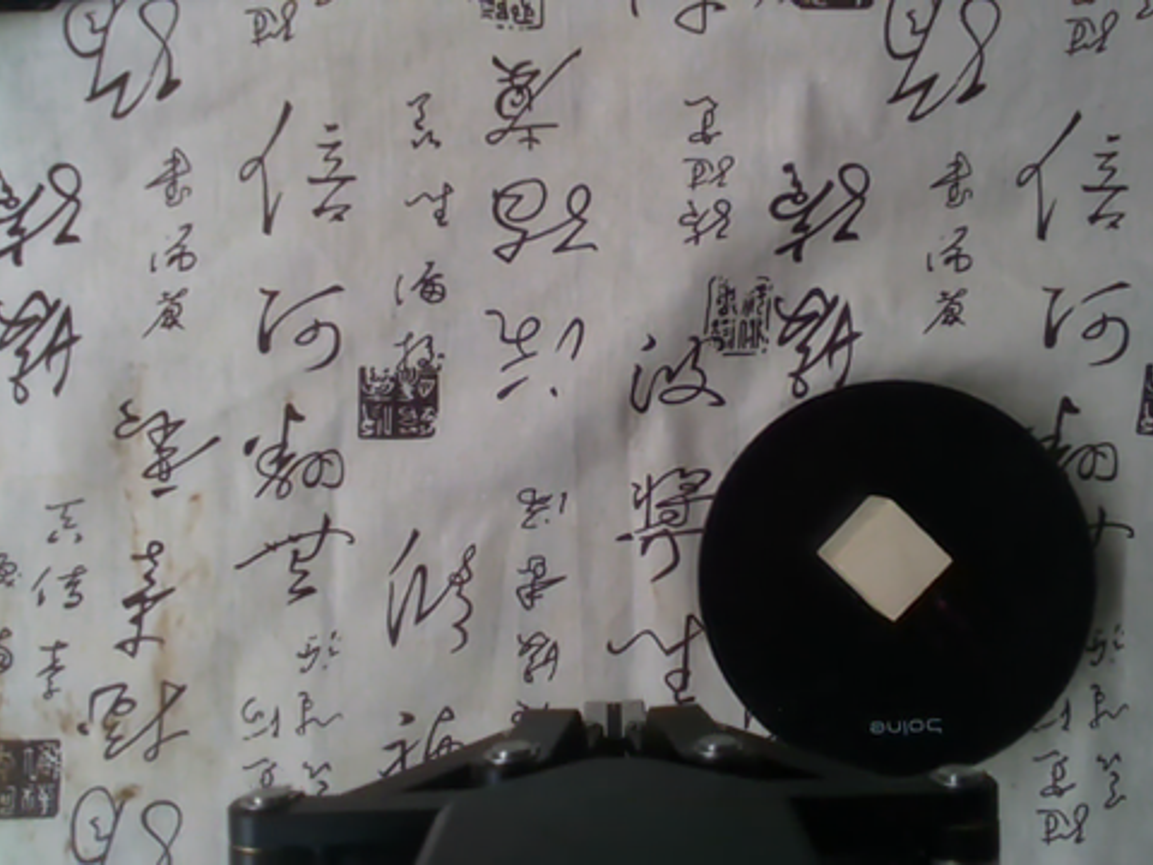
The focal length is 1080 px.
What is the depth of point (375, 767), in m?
0.420
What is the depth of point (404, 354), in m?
0.423
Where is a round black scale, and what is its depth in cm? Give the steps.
Pixel: (820, 661)
Edge pixels: (700, 577), (1094, 577)
Size in pixels = 1094 - 700 = 394 px
True size: about 14.9 cm
Depth = focal length * true size / size in pixels = 1080 * 14.9 / 394 = 40.8 cm
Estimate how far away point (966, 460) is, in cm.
40.7
